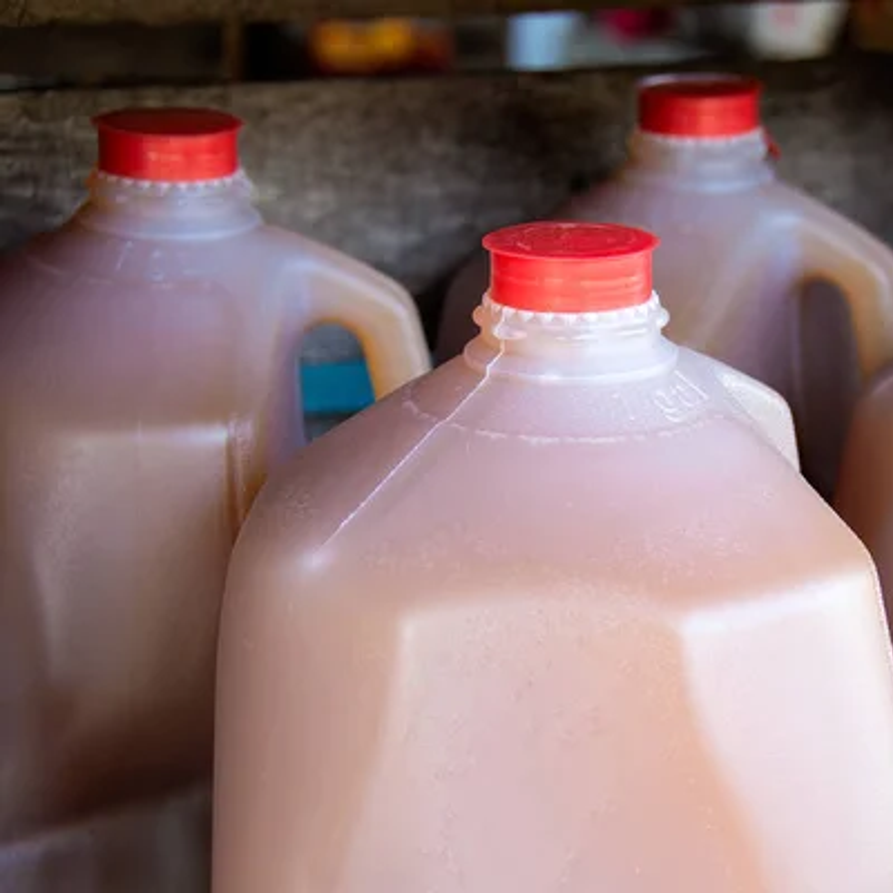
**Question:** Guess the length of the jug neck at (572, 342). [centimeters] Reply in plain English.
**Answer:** The true length of the jug neck at (572, 342), not its pixel size, is 4.8 centimeters.

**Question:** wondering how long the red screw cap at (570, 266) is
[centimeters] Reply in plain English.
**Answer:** From one end to the other, the red screw cap at (570, 266) is roughly 3.6 centimeters.

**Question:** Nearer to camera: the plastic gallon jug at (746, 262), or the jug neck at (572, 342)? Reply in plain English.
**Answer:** The nearer to the camera, of the plastic gallon jug at (746, 262) and the jug neck at (572, 342), is the jug neck.

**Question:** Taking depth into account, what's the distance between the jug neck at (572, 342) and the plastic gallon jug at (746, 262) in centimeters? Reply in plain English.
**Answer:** The jug neck at (572, 342) and the plastic gallon jug at (746, 262) are 23.1 centimeters apart.

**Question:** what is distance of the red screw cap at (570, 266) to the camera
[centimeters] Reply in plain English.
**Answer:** From the viewpoint of this photo, the red screw cap at (570, 266) is 73.6 centimeters away.

